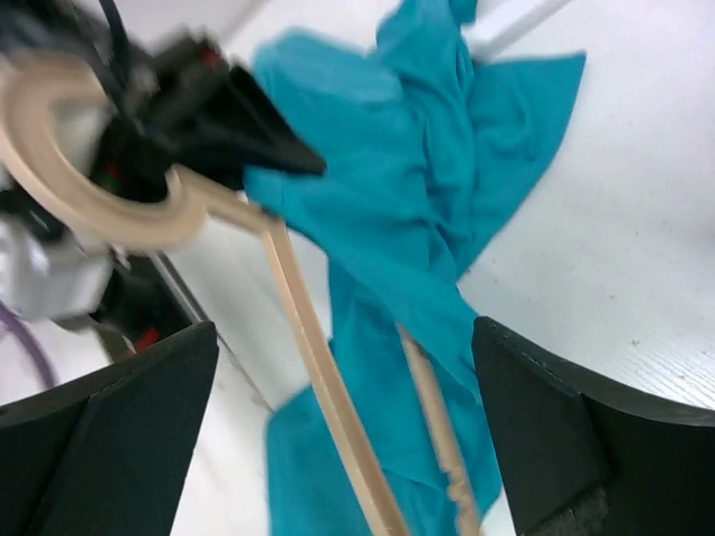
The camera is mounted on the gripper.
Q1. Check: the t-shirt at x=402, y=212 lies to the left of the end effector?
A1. no

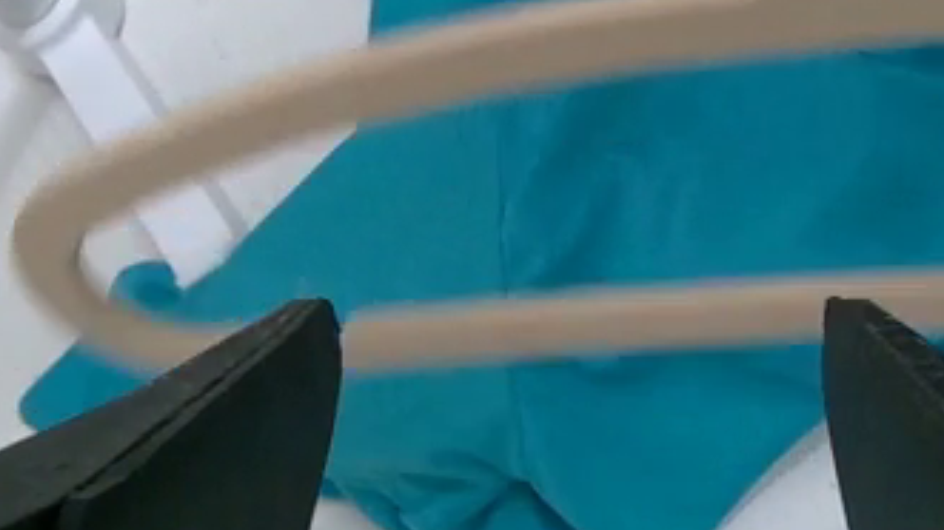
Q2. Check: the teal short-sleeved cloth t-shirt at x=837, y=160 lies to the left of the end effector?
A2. no

